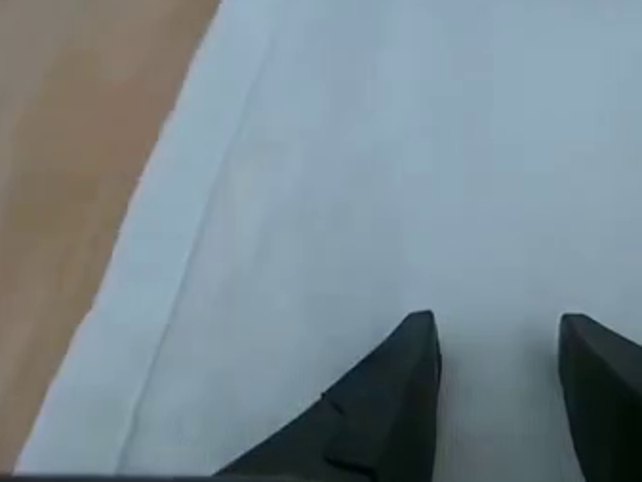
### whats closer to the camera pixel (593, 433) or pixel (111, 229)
Pixel (593, 433)

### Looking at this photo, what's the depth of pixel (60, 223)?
5.2 inches

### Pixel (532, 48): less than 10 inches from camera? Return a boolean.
True

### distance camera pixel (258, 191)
5.2 inches

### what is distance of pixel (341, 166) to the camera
5.3 inches

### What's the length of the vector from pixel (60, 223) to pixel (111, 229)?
0.4 inches

